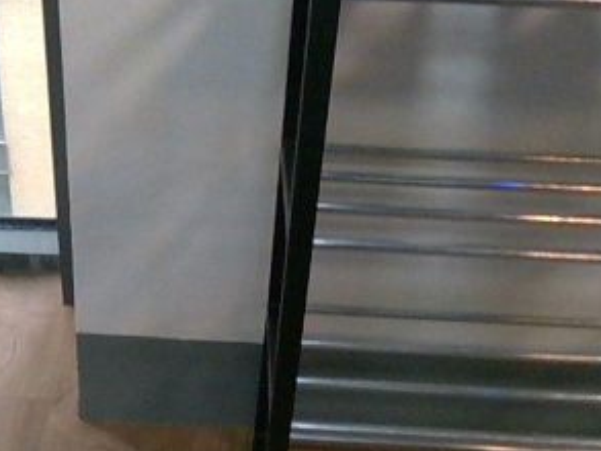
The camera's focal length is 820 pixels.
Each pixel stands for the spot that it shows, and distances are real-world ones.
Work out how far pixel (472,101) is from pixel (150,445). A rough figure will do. 458 mm.
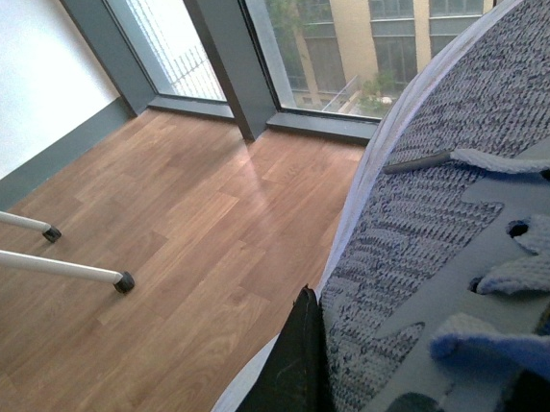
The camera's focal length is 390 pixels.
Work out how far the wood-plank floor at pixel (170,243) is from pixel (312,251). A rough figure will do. 455 mm.
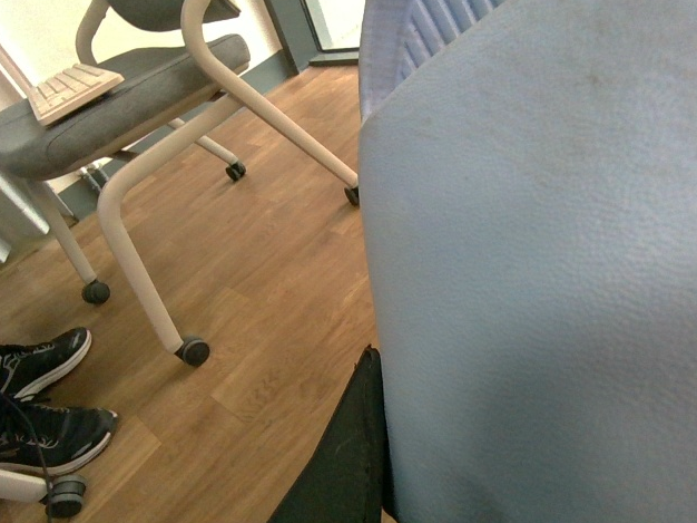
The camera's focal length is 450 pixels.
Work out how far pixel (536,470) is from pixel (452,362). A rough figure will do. 19 mm.
